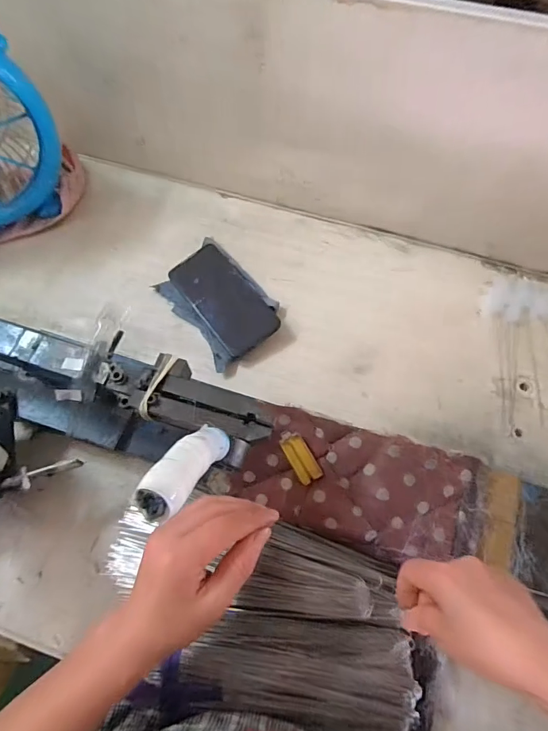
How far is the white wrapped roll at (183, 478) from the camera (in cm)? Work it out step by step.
Edge pixels: (220, 429), (144, 518)
Actual size across the view ≈ 7.3 cm
Size in the image = √((220 - 144)² + (518 - 429)²) = 117 px
Focal length ≈ 410 px
Depth = focal length × actual size / size in the image = 410 × 7.3 / 117 = 25.6 cm
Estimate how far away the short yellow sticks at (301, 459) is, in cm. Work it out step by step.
Edge pixels: (286, 434), (314, 481)
Actual size across the view ≈ 5.6 cm
Size in the image = √((314 - 286)² + (481 - 434)²) = 55 px
Depth = focal length × actual size / size in the image = 410 × 5.6 / 55 = 41.7 cm
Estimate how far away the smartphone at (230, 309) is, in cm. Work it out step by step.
Edge pixels: (190, 255), (260, 344)
Actual size across the view ≈ 14.9 cm
Size in the image = √((260 - 190)² + (344 - 255)²) = 113 px
Depth = focal length × actual size / size in the image = 410 × 14.9 / 113 = 54.1 cm
